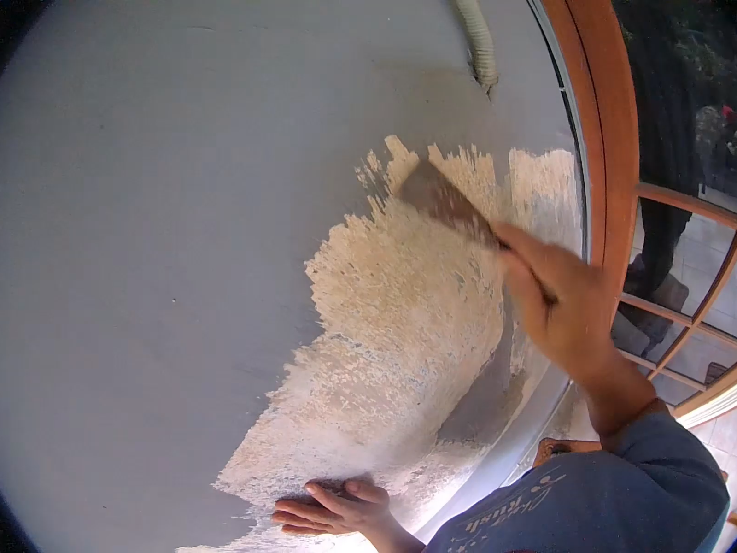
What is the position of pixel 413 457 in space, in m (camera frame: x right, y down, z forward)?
(0.059, 0.247, 0.326)

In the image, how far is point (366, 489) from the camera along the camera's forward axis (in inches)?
10.19

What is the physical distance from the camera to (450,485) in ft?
1.622

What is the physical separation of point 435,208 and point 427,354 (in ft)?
0.504

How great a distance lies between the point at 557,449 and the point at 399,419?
3.889 ft

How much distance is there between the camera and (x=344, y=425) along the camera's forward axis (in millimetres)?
226

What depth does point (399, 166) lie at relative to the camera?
0.603 ft

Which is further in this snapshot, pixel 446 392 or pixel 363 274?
pixel 446 392

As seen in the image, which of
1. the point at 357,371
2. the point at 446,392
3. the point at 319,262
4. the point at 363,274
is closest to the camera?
the point at 319,262

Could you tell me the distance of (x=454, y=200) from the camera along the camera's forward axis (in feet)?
0.602

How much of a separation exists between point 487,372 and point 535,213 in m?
0.235

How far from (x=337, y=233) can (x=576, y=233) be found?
562mm

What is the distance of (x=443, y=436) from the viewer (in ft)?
1.183

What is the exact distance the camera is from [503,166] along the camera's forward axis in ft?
0.847

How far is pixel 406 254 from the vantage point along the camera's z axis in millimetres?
212

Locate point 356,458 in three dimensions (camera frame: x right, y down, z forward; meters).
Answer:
(-0.014, 0.189, 0.251)

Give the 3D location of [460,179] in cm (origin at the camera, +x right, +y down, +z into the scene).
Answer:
(7.7, -8.4, 22.3)

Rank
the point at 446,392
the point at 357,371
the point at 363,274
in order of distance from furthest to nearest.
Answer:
1. the point at 446,392
2. the point at 357,371
3. the point at 363,274

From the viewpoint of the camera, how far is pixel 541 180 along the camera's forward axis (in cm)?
31.9

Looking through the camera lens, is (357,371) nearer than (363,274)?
No

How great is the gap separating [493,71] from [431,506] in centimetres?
76.6

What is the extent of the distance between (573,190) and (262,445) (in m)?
0.598
